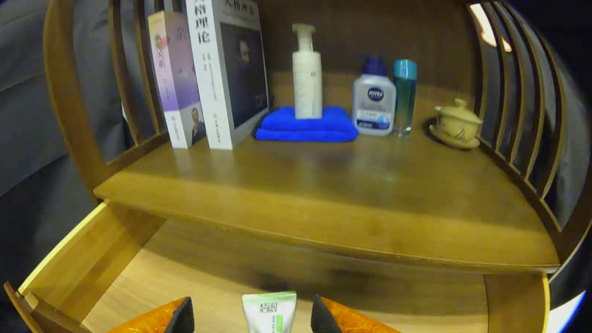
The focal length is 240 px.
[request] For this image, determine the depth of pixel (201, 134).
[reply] 34.0 cm
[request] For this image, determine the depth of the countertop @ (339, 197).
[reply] 20.4 cm
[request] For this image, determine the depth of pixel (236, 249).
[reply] 28.8 cm
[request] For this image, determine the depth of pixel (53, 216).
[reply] 48.3 cm
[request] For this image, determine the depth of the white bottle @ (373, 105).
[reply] 32.4 cm
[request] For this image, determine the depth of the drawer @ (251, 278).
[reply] 24.6 cm
